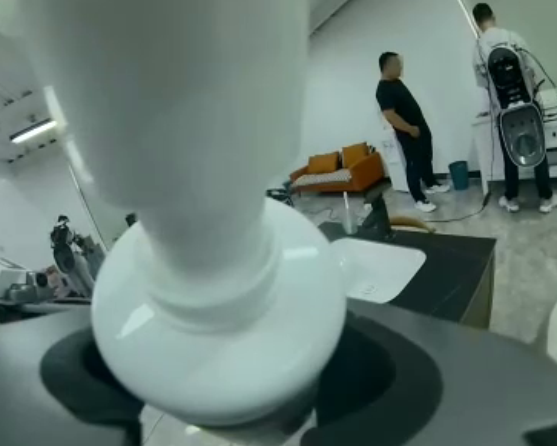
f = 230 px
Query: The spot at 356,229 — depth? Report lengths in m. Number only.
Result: 1.092
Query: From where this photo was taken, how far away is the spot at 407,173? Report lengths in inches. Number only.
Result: 101.8
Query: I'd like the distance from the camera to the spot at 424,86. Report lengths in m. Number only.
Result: 2.579
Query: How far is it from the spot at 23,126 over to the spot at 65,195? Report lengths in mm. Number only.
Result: 1703
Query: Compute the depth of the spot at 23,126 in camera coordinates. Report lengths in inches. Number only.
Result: 74.1
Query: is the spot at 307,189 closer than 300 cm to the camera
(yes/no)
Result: no
